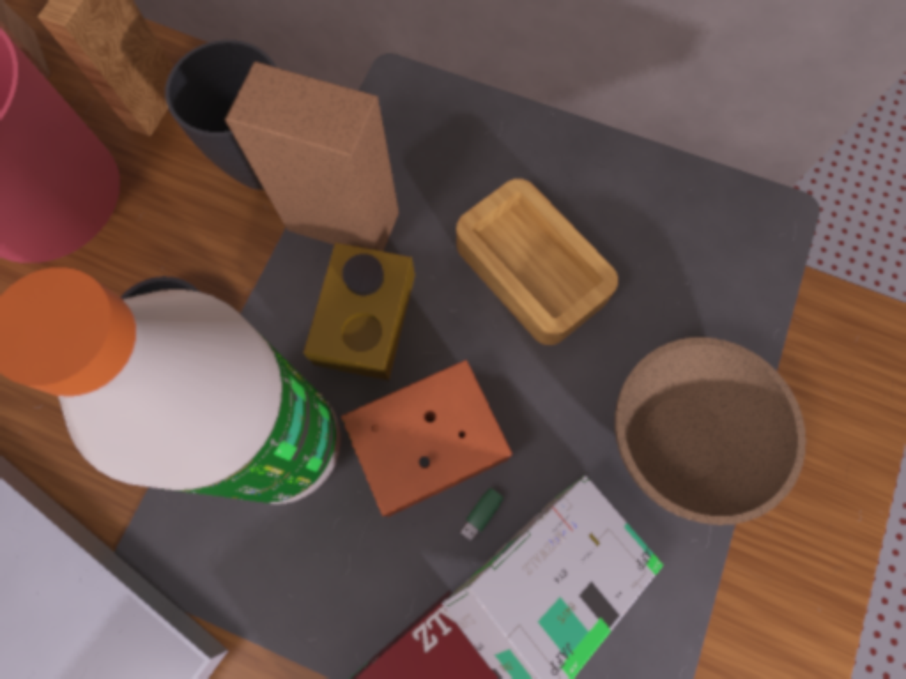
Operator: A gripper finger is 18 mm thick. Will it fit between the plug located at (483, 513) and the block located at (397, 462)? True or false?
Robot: False
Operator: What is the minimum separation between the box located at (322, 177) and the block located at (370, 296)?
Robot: Approx. 6 mm
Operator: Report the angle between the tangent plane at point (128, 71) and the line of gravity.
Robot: Approx. 0 degrees
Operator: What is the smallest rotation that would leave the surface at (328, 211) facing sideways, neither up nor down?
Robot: Approx. 0 degrees
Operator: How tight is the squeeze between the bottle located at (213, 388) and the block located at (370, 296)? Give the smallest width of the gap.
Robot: Approx. 13 mm
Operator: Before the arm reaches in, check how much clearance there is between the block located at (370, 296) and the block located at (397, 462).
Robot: Approx. 14 mm
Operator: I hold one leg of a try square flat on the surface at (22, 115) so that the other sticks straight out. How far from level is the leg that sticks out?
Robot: Approx. 1 degree
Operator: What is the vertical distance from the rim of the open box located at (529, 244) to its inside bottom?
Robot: Approx. 15 mm
